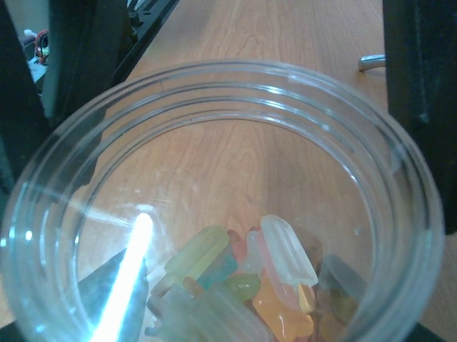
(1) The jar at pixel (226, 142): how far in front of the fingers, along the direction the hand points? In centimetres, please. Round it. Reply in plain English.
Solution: Counting only the direction the gripper points, the jar at pixel (226, 142) is ahead of the jaw tips by 14cm.
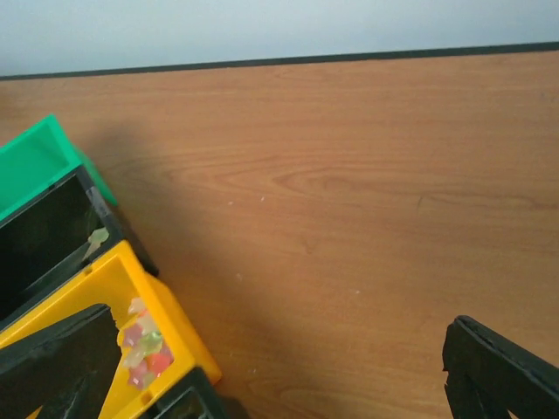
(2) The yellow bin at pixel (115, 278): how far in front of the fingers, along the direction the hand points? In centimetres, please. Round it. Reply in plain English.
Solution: Counting only the direction the gripper points, the yellow bin at pixel (115, 278) is ahead of the jaw tips by 15cm.
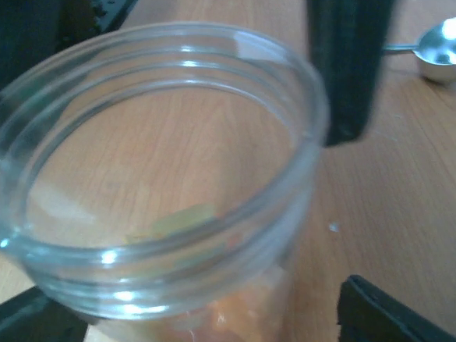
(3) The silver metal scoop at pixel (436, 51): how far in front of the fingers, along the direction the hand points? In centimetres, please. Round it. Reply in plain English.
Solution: Counting only the direction the gripper points, the silver metal scoop at pixel (436, 51) is ahead of the jaw tips by 24cm.
